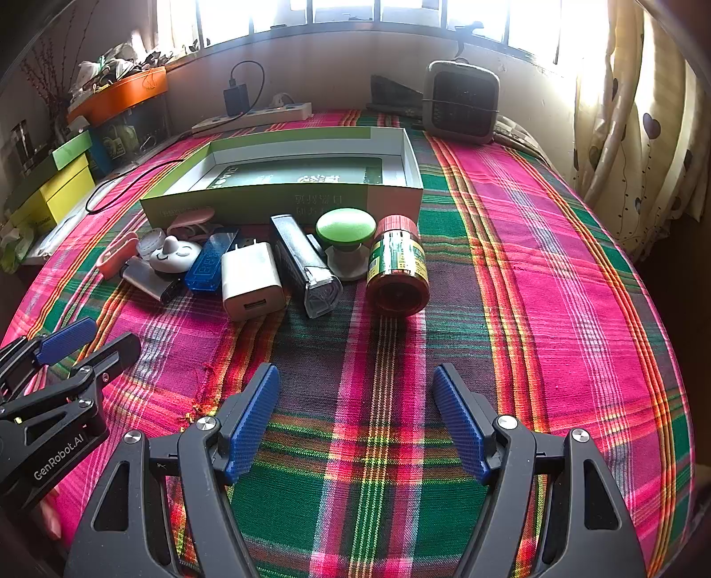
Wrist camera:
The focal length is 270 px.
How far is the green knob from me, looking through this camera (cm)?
I'd say 14.5 centimetres.
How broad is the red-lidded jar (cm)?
About 2.9 centimetres, judging by the image.
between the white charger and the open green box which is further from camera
Looks like the open green box.
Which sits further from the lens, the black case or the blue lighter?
The blue lighter is more distant.
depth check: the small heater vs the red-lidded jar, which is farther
I think the small heater.
